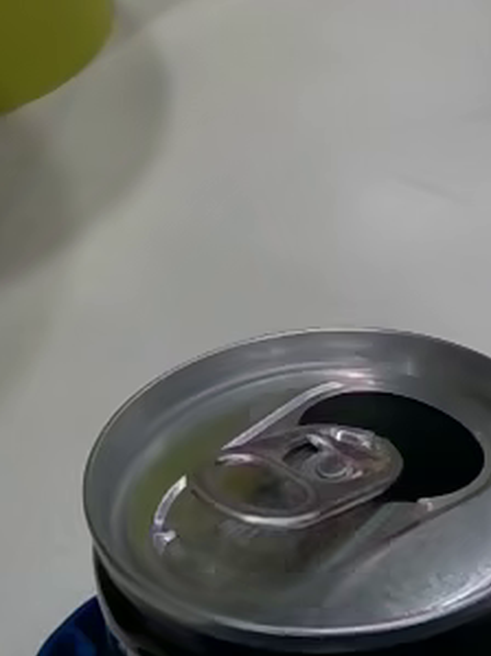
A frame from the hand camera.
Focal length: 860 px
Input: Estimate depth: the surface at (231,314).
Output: 27.7 cm
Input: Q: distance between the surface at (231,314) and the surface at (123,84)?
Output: 13.0 cm
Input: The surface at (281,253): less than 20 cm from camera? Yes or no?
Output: no
